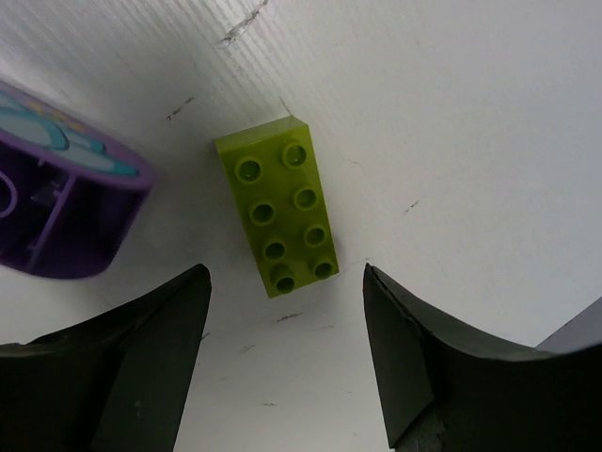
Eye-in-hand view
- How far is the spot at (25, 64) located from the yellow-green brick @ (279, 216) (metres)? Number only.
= 0.090
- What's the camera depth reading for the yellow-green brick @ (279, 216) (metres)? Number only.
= 0.133
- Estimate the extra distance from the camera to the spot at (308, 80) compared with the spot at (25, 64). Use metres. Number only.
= 0.027
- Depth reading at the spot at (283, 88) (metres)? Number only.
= 0.133
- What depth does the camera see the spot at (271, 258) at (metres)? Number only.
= 0.137
